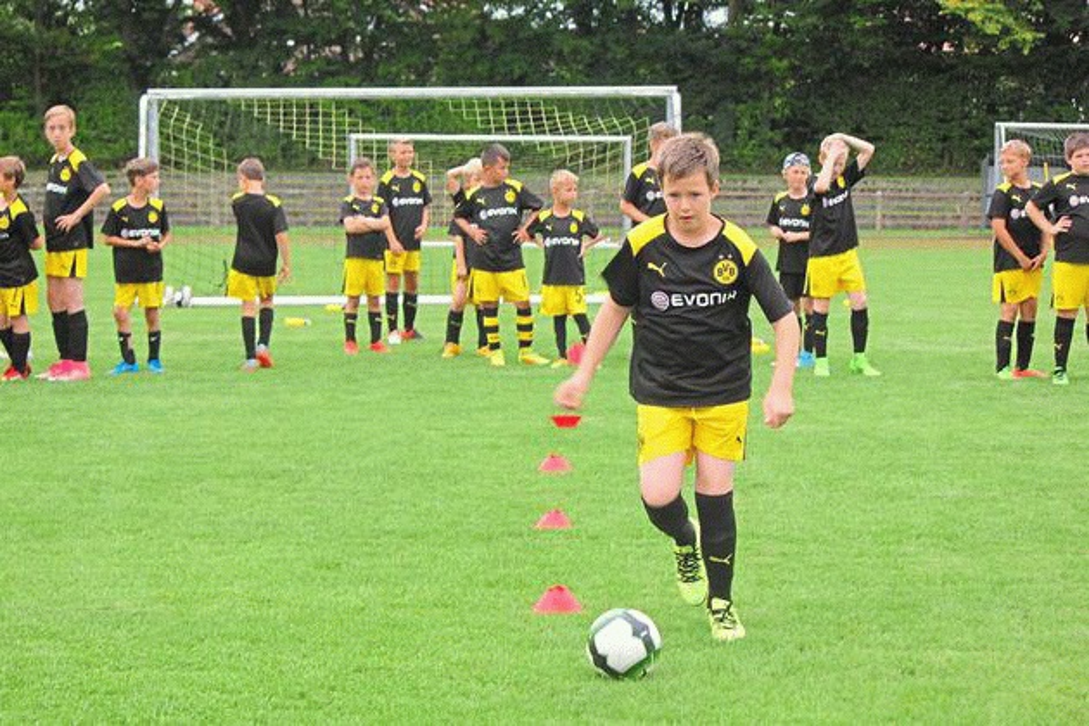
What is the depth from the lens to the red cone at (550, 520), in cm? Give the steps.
Opposite edges: (535, 524), (570, 524)
True size across the line of sight ~ 16.3 cm
Apparent size = 570 - 535 = 35 px
Focal length ~ 1690 px
Distance = focal length * true size / apparent size = 1690 * 16.3 / 35 = 787.1 cm
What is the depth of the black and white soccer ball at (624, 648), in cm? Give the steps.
Opposite edges: (586, 643), (662, 643)
True size across the line of sight ~ 24.4 cm
Apparent size = 662 - 586 = 76 px
Distance = focal length * true size / apparent size = 1690 * 24.4 / 76 = 542.6 cm
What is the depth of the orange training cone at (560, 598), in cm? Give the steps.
Opposite edges: (533, 605), (581, 605)
True size across the line of sight ~ 17.8 cm
Apparent size = 581 - 533 = 48 px
Distance = focal length * true size / apparent size = 1690 * 17.8 / 48 = 626.7 cm
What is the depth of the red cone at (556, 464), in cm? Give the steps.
Opposite edges: (538, 466), (570, 466)
True size across the line of sight ~ 17.2 cm
Apparent size = 570 - 538 = 32 px
Distance = focal length * true size / apparent size = 1690 * 17.2 / 32 = 908.4 cm
